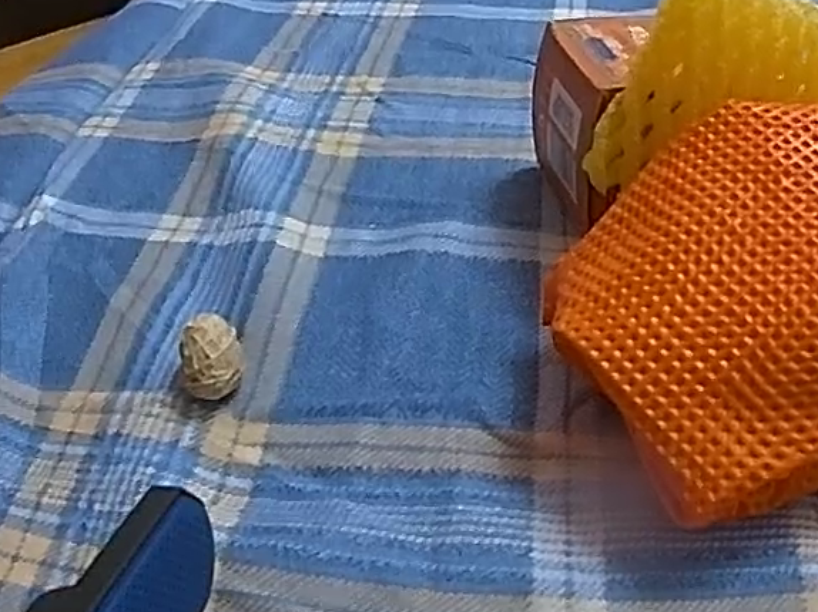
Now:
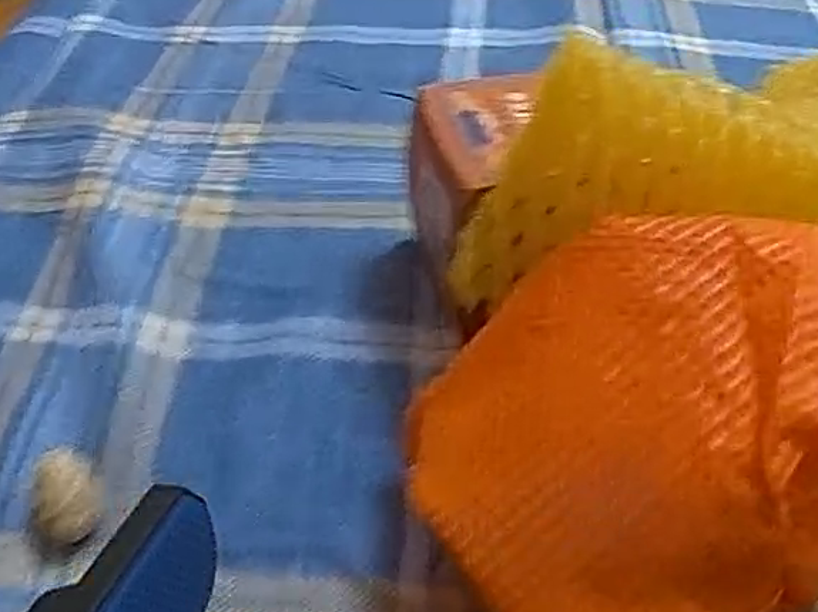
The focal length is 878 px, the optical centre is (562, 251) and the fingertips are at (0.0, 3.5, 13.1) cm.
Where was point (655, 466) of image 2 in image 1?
[778, 295]
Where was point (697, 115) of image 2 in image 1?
[800, 27]
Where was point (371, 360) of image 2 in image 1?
[501, 257]
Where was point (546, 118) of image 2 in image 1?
[670, 28]
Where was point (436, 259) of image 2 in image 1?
[562, 171]
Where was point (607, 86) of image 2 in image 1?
out of view
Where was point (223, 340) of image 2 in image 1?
[361, 241]
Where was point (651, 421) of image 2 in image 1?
[773, 258]
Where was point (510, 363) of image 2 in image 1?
[645, 217]
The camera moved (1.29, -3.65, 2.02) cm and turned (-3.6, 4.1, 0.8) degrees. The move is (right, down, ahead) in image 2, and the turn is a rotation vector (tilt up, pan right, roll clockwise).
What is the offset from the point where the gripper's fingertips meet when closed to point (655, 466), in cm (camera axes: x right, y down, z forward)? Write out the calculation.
Same point in image 1: (778, 295)
Lens distortion: small
Without the rotation = (778, 295) rotated by (3.6, -4.1, -0.8) degrees = (712, 237)
Parallax in y = 237 - 466 = -229 px
Pixels from centre = 237 - 251 = -14 px
Depth = (focal length * move down - pixels from centre * move ahead) / parallax = (878 * (-3.65) - (-14) * 2.02) / (-229) = (-3204.7 - (-28.28)) / (-229) = -3176.42 / (-229) = 13.9 cm
Right of the camera = (x - centre x) * depth / focal length = (655 - 562) * 13.9 / 878 = 1.5 cm
Down from the camera = (y - centre y) * depth / focal length = (466 - 251) * 13.9 / 878 = 3.4 cm
Offset = (right, down, depth) - fingertips = (1.5, 3.4, 13.9) - (0.0, 3.5, 13.1) = (1.5, -0.1, 0.8) cm
Between the fingers? maybe
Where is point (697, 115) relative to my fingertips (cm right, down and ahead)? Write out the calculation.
Same point in image 1: (800, 27)
Lens distortion: too large to triangulate
Depth by eye ~ 16.2 cm
Right of the camera = (x - centre x) * depth / focal length = (697 - 562) * 16.2 / 878 = 2.5 cm
Down from the camera = (y - centre y) * depth / focal length = (115 - 251) * 16.2 / 878 = -2.5 cm
Offset = (right, down, depth) - fingertips = (2.5, -2.5, 16.2) - (0.0, 3.5, 13.1) = (2.5, -6.0, 3.1) cm
Between the fingers? no
